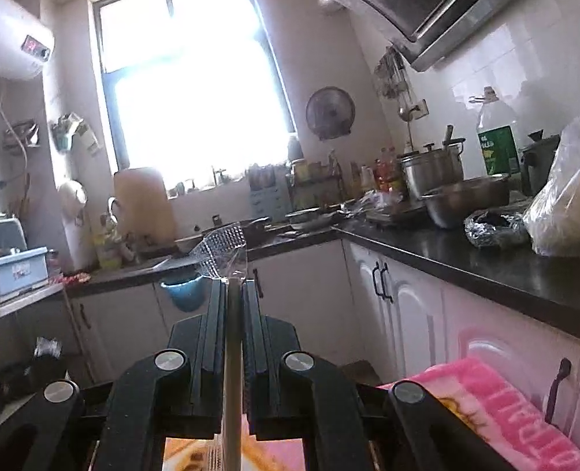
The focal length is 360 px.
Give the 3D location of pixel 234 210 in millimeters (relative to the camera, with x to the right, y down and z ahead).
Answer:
(-316, -139, 1994)

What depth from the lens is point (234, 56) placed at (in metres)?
2.004

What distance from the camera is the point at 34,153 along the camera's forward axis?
1.549 m

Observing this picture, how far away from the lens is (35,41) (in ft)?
4.291

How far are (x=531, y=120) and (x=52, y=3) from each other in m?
2.785

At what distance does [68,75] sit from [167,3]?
0.864 meters

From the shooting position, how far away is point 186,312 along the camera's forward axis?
4.655 ft

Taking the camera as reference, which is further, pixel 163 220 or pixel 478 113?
pixel 163 220

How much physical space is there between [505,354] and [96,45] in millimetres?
2627

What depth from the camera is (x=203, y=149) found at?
2.026m

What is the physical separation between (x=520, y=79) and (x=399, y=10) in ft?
1.796

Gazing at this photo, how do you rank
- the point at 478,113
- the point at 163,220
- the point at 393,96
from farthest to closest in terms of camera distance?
the point at 163,220, the point at 393,96, the point at 478,113

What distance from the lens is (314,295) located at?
1.501 metres

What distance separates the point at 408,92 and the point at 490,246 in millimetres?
1300

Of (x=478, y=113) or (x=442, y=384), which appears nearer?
(x=442, y=384)

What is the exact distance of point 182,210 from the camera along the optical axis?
199.1 centimetres

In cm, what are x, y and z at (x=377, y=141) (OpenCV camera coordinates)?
(52.3, -53.7, 198.2)

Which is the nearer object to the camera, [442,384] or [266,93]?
[442,384]

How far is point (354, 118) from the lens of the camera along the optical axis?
1978 mm

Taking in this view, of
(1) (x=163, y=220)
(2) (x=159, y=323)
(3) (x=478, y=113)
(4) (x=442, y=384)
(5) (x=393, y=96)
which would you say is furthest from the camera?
(1) (x=163, y=220)

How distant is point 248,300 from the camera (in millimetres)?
107

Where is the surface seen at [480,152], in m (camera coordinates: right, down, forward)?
(0.710, -0.280, 1.139)

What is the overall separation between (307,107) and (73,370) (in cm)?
188.6
